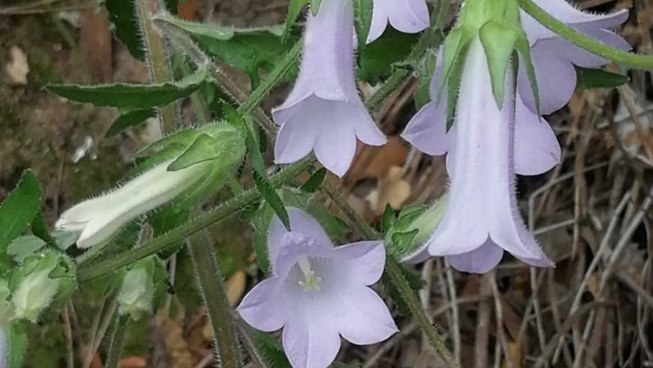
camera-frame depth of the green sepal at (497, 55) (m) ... 0.262
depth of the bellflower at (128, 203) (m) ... 0.283
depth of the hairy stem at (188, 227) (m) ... 0.300
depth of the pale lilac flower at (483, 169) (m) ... 0.269
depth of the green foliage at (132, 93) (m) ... 0.316
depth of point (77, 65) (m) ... 0.460
